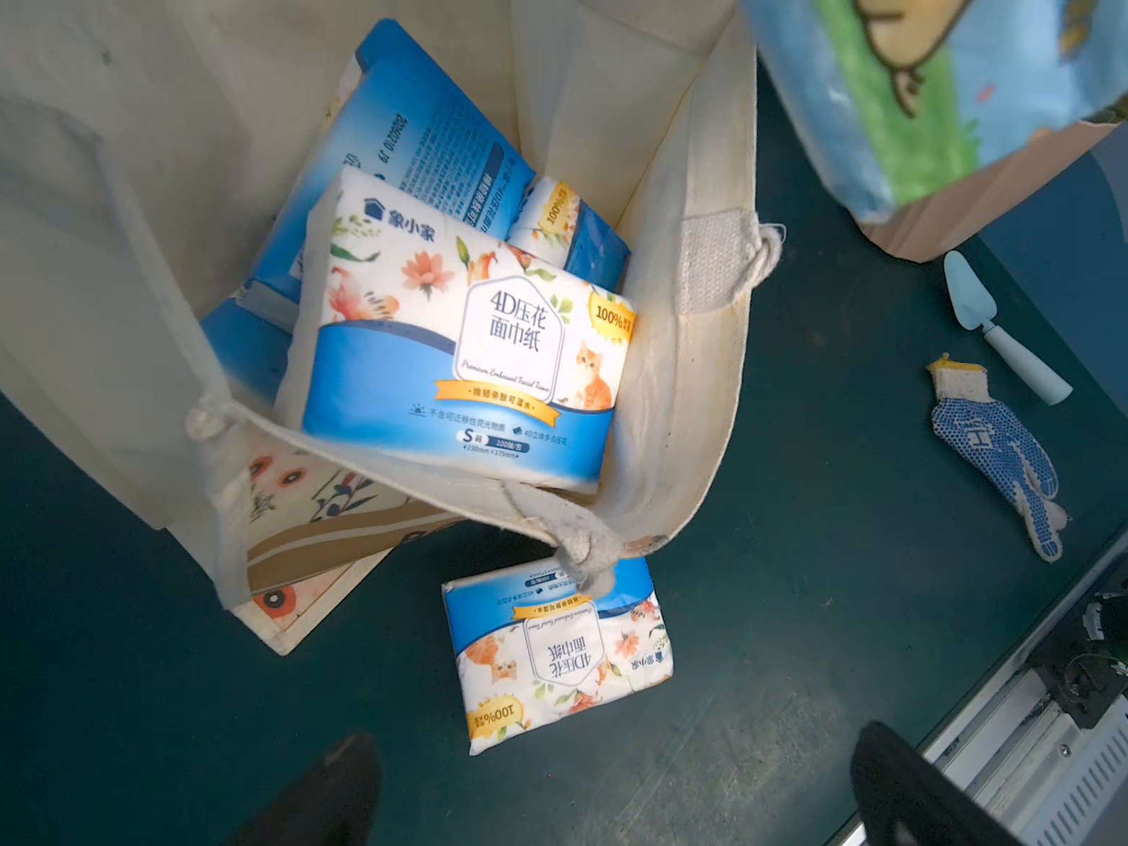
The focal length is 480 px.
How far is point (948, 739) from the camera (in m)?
0.395
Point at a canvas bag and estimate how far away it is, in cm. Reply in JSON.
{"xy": [127, 123], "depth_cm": 18.6}
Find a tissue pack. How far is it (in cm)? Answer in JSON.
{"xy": [560, 230], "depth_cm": 25.5}
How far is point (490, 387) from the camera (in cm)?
18.8
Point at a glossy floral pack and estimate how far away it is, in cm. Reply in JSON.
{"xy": [556, 651], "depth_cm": 27.4}
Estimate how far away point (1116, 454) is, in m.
0.555
